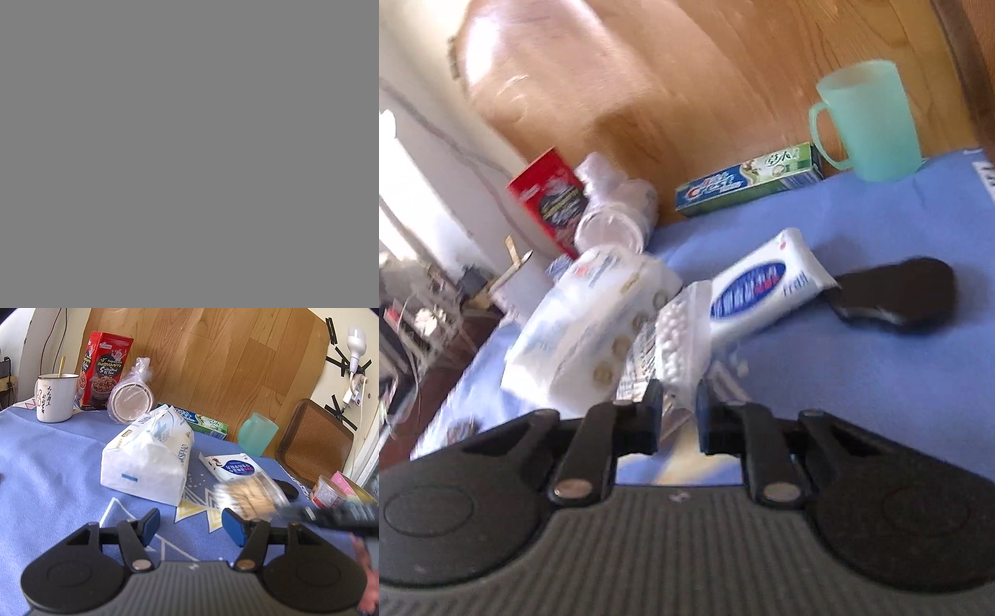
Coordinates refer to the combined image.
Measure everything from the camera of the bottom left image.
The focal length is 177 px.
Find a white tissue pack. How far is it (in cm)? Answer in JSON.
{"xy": [147, 459], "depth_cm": 15.2}
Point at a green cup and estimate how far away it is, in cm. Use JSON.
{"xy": [257, 435], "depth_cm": 41.8}
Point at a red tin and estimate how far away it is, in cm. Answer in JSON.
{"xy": [104, 372], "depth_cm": 31.1}
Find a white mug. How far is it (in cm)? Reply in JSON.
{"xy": [56, 398], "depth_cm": 21.8}
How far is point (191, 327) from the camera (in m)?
0.367
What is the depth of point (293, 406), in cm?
47.4
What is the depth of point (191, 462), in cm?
28.5
